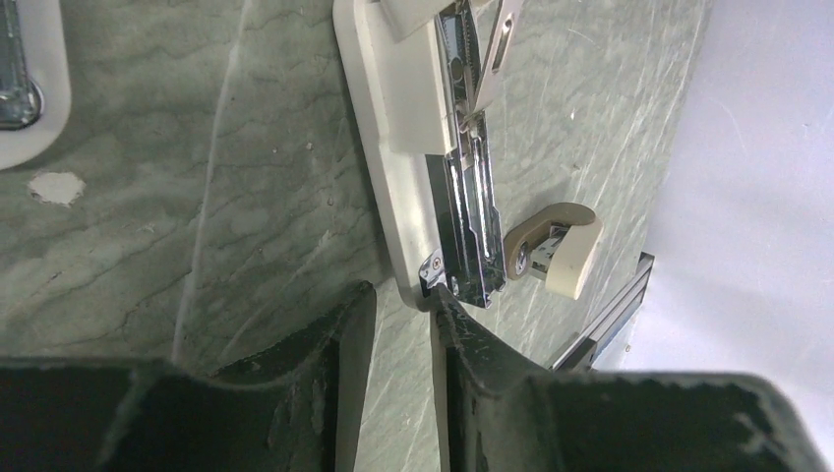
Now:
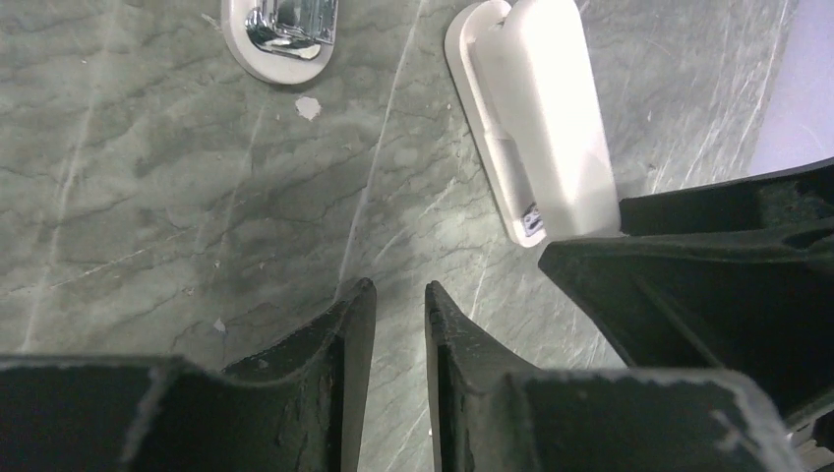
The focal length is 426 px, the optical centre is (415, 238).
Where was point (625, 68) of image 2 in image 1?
[544, 65]
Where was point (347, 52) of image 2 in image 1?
[120, 95]
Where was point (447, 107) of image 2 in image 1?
[307, 147]
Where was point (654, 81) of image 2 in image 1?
[577, 75]
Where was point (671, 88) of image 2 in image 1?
[596, 80]
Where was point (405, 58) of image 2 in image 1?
[228, 91]
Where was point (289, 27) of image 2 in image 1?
out of view
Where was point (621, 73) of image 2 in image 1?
[539, 71]
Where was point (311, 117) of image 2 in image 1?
[67, 200]
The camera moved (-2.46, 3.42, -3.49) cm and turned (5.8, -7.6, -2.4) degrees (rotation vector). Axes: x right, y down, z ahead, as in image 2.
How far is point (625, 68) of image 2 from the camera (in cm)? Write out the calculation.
In image 1: (544, 65)
Lens distortion: small
Corrected for the turn = (544, 65) rotated by (-5.8, 7.6, 2.4) degrees = (609, 113)
Shift in y = 113 - 68 = 45 px
Pixels from centre = 113 - 238 = -125 px
Depth = (focal length × move down - pixels from centre × move ahead) / shift = (426 × 3.42 - (-125) × (-3.49)) / 45 = (1456.92 - 436.25) / 45 = 1020.67 / 45 = 22.7 cm
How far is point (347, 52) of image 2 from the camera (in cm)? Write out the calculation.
In image 1: (120, 95)
Lens distortion: small
Corrected for the turn = (120, 95) rotated by (-5.8, 7.6, 2.4) degrees = (208, 141)
Shift in x = 208 - 347 = -139 px
Pixels from centre = 208 - 415 = -207 px
Depth = (focal length × move right - pixels from centre × move ahead) / shift = (426 × (-2.46) - (-207) × (-3.49)) / (-139) = (-1047.96 - 722.43) / (-139) = -1770.39 / (-139) = 12.7 cm
